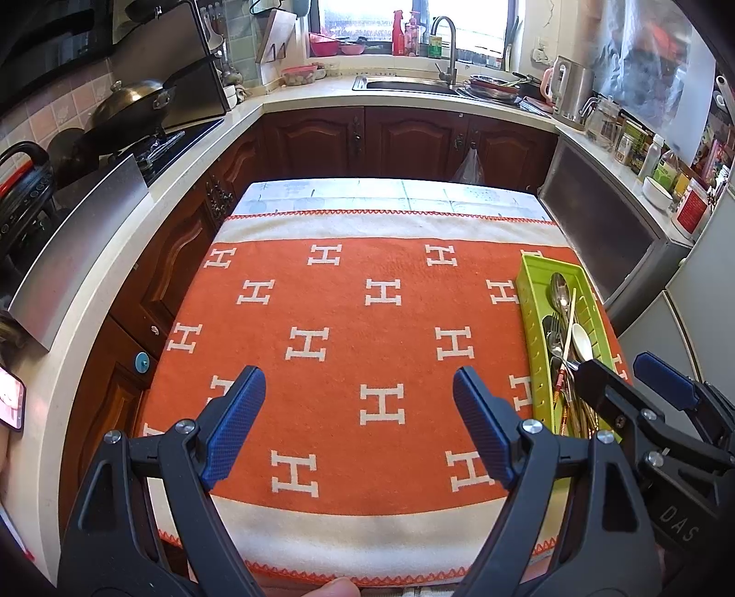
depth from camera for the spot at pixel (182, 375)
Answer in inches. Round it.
12 in
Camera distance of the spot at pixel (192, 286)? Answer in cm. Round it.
39 cm
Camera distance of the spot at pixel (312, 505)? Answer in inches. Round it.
8 in
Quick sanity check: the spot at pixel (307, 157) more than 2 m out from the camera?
No
